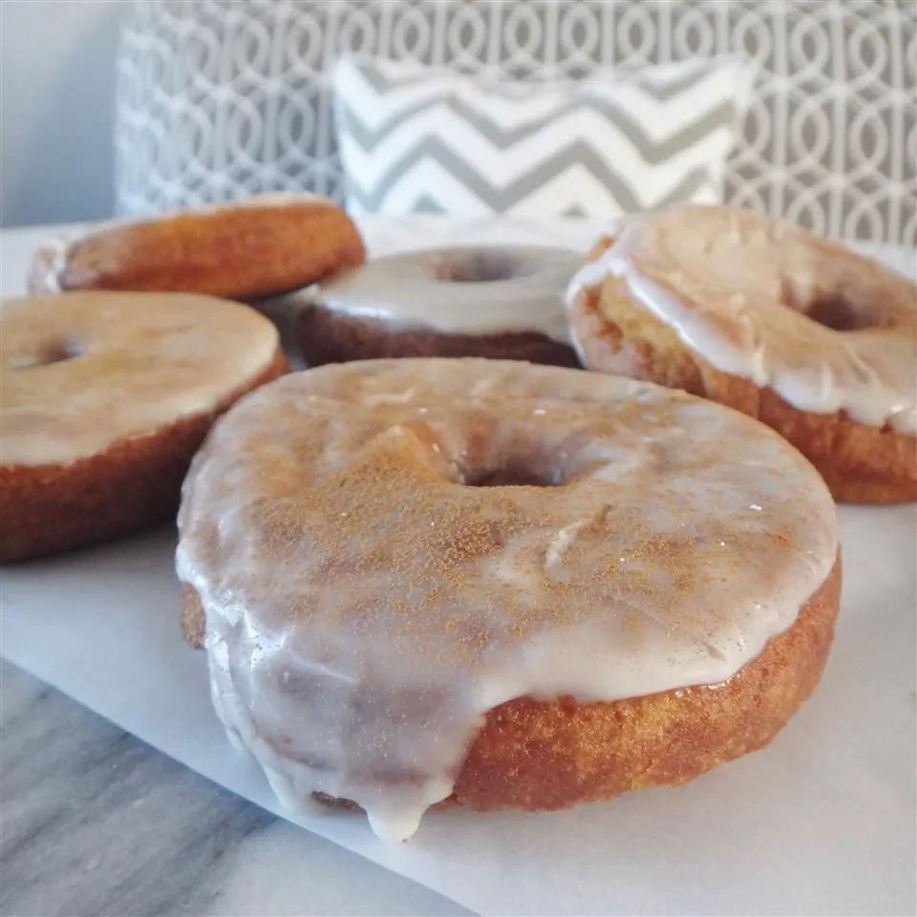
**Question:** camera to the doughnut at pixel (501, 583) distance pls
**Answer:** 19.6cm

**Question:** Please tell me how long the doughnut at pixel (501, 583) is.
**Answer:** 8.8cm

